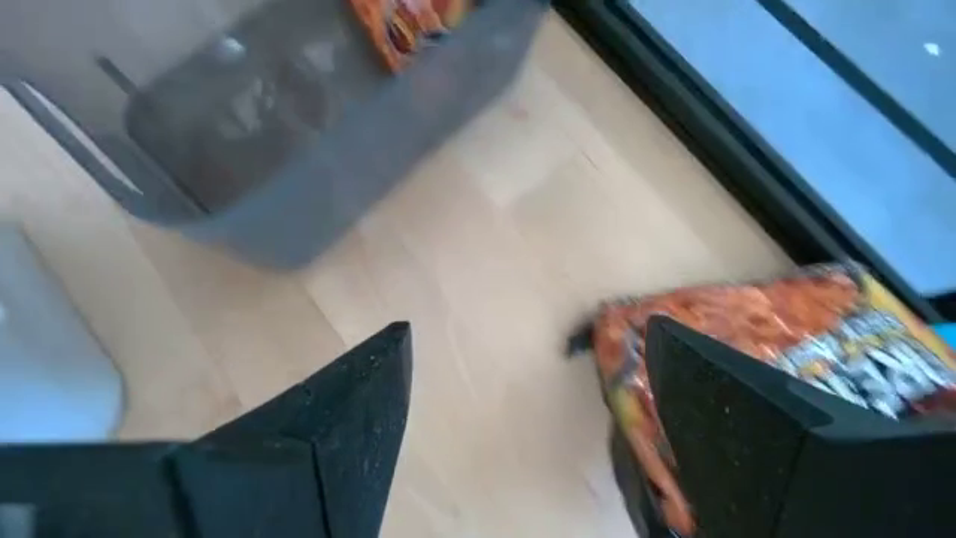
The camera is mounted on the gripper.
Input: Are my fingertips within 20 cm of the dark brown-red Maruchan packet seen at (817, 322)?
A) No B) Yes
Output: B
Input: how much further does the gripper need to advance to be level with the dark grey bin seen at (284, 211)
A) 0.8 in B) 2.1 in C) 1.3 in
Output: B
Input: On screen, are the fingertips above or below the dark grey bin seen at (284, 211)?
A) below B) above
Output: A
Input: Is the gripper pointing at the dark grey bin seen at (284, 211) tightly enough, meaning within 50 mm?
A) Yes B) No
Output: B
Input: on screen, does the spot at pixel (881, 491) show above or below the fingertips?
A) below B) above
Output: A
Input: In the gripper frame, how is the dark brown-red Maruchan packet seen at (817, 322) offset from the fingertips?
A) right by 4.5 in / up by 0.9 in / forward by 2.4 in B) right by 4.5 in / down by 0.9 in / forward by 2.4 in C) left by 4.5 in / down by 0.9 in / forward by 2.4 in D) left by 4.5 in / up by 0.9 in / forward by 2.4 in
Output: B
